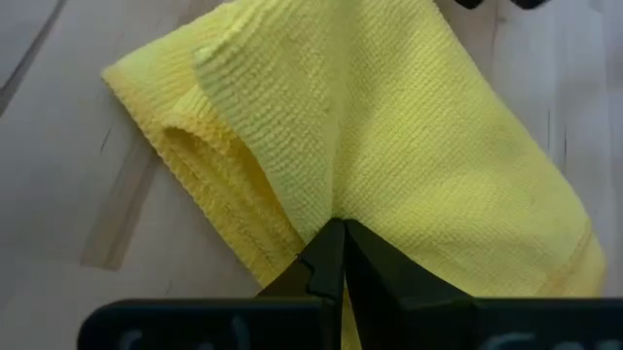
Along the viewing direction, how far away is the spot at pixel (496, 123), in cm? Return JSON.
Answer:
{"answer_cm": 12.4}
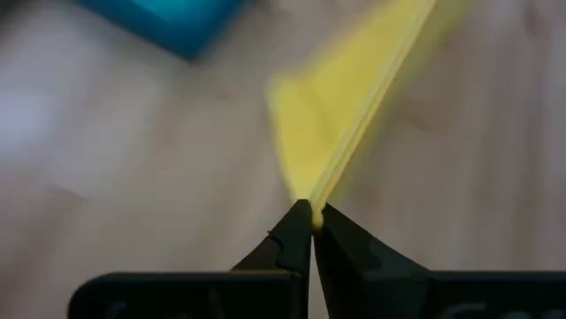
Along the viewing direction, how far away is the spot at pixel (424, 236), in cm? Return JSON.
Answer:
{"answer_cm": 28.4}
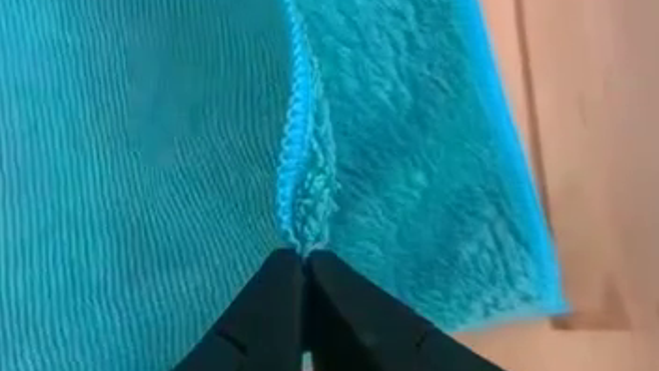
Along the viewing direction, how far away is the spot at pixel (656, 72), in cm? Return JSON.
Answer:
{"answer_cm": 16.1}
